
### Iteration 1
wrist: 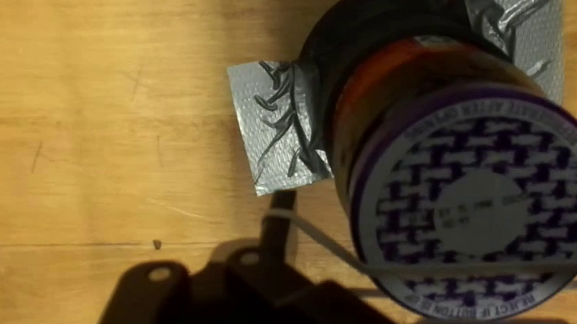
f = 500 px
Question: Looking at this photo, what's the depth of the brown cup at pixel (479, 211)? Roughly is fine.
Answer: 0.12 m

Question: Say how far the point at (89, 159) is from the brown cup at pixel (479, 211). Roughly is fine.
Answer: 0.21 m

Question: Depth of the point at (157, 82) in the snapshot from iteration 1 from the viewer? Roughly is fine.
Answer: 0.25 m

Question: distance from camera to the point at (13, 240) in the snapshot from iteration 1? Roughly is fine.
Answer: 0.29 m


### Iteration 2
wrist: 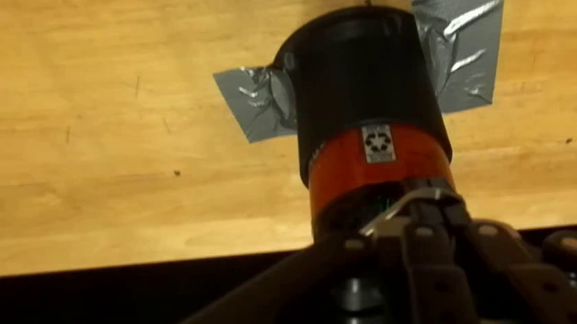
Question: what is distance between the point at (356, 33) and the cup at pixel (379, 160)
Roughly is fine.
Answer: 0.07 m

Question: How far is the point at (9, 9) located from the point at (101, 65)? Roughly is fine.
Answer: 0.05 m

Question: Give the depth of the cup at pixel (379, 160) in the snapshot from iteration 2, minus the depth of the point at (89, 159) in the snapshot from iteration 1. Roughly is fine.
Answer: -0.05 m

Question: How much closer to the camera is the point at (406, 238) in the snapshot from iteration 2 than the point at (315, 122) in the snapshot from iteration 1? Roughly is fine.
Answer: 0.13 m

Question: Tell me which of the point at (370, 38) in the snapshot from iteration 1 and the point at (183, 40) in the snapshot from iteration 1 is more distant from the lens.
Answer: the point at (183, 40) in the snapshot from iteration 1

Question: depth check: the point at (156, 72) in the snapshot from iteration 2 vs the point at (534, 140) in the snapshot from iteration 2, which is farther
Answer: the point at (534, 140) in the snapshot from iteration 2

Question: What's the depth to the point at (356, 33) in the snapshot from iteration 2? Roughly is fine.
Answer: 0.26 m

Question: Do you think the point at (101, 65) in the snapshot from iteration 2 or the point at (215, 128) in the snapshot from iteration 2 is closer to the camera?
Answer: the point at (101, 65) in the snapshot from iteration 2

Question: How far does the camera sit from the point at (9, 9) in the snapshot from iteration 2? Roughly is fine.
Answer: 0.26 m

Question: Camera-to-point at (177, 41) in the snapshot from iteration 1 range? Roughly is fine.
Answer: 0.25 m

